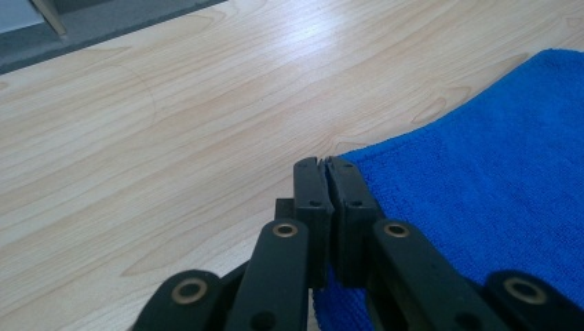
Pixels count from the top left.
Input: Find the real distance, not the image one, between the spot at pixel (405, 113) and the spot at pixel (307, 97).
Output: Around 0.069 meters.
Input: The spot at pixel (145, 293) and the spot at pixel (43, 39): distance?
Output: Around 1.333 meters.
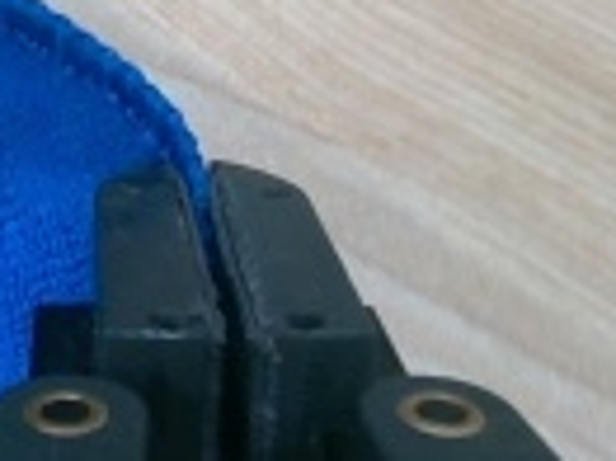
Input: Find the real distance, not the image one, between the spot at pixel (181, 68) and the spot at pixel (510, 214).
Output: Around 0.051 meters.
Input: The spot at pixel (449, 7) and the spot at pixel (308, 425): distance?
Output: Around 0.101 meters.
